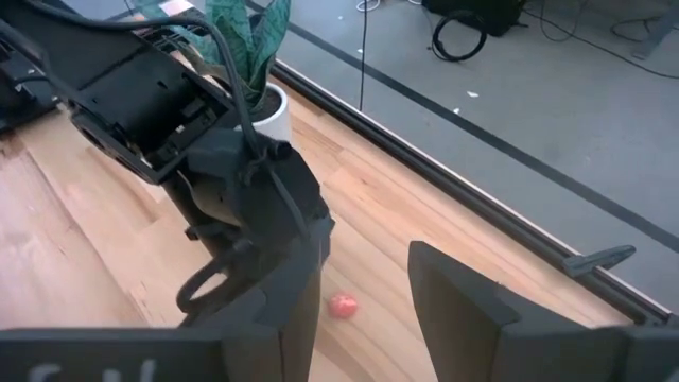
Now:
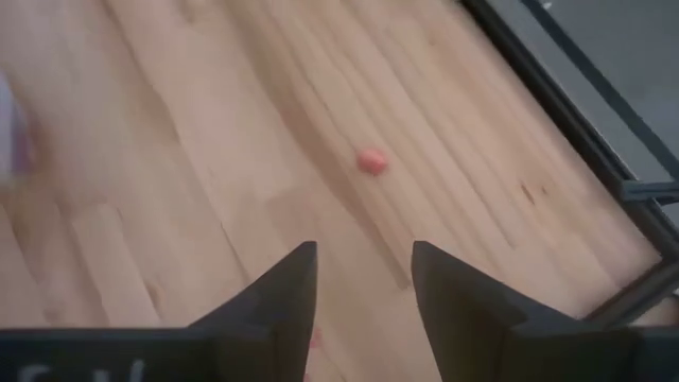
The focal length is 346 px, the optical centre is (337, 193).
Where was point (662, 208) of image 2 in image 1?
[609, 272]
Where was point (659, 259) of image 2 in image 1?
[631, 321]
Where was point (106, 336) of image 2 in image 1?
on the gripper
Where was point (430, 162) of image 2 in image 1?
[396, 290]
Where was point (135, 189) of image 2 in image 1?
out of view
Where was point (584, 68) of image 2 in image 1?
[507, 150]
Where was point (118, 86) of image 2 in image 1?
[87, 296]
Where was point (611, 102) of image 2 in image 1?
[541, 171]
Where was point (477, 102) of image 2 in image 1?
[420, 223]
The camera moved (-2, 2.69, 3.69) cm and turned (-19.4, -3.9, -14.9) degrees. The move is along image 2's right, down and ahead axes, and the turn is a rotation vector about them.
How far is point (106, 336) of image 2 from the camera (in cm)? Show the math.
In image 1: it moves with the camera, so can't triangulate
Depth by eye ≈ 3.4 cm
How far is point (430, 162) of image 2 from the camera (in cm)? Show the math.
In image 1: (396, 290)
Lens distortion: small
With the camera's turn undone = (396, 290) rotated by (19.4, 3.9, 14.9) degrees = (406, 187)
Parallax in y = 187 - 162 = 25 px
Pixels from centre = 187 - 193 = -6 px
Depth = (focal length * move down - pixels from centre * move ahead) / parallax = (346 * 2.69 - (-6) * 3.69) / 25 = (930.74 - (-22.14)) / 25 = 952.88 / 25 = 38.1 cm
